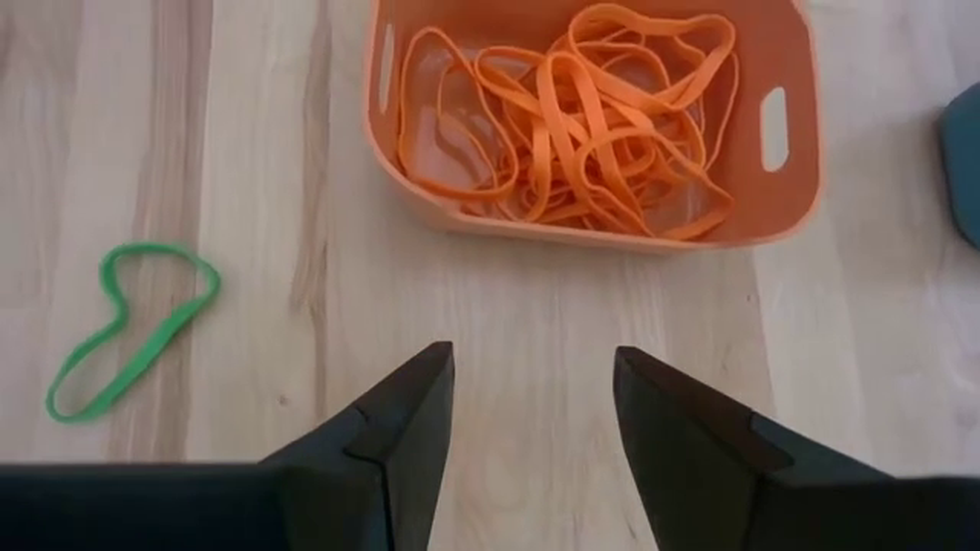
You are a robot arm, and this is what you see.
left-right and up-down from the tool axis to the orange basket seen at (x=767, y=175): right: 9.5 cm; up: 2.6 cm
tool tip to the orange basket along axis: 9.5 cm
